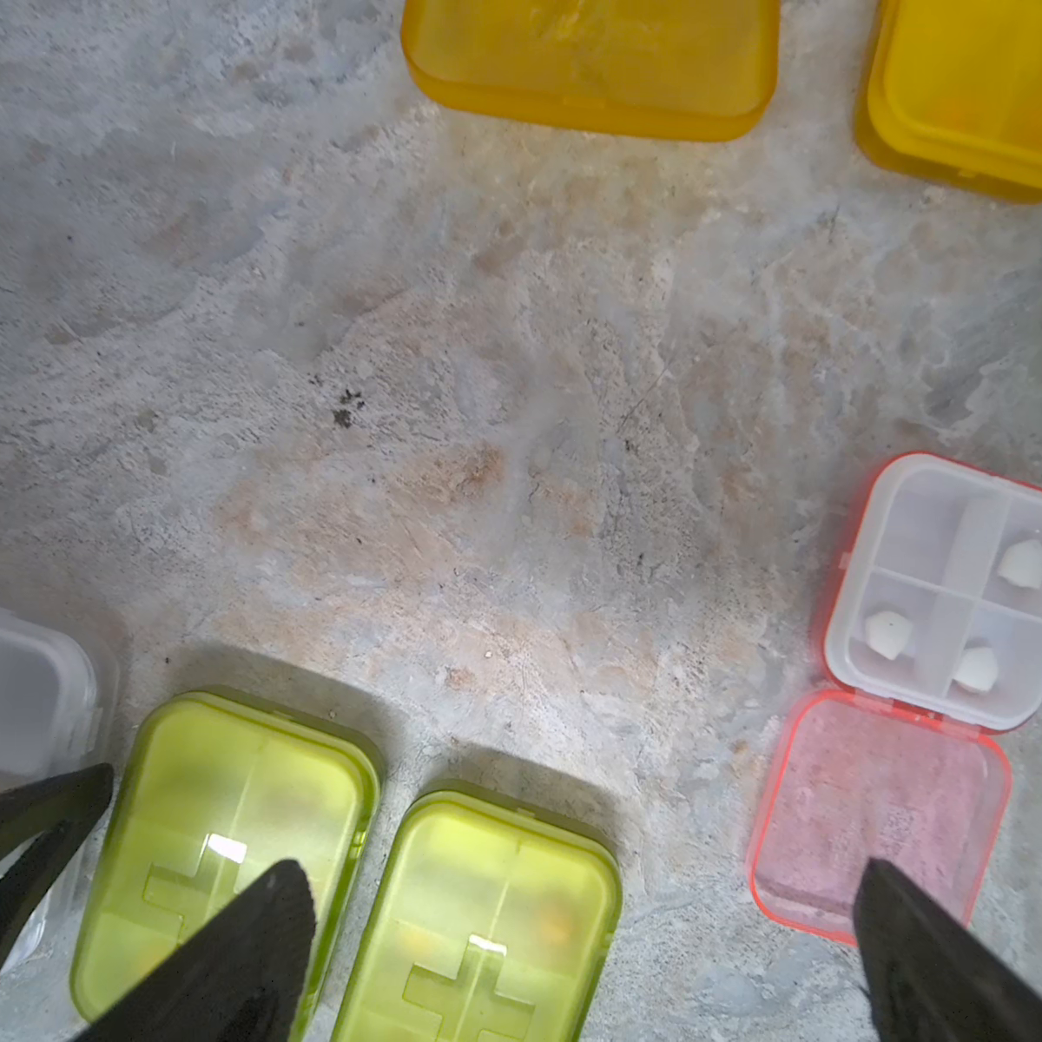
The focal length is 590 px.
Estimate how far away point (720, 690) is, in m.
0.191
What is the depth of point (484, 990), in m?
0.172
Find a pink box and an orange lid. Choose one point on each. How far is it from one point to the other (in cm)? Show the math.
Pink box: pixel (955, 585), depth ≈ 17.8 cm
Orange lid: pixel (591, 62), depth ≈ 16.1 cm
Offset across the image ≈ 17.6 cm
Depth offset = 17.8 − 16.1 = 1.7 cm
Total distance = √(offset across the image² + depth offset²) = √(17.6² + 1.7²) = 17.7 cm
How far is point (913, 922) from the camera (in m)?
0.080
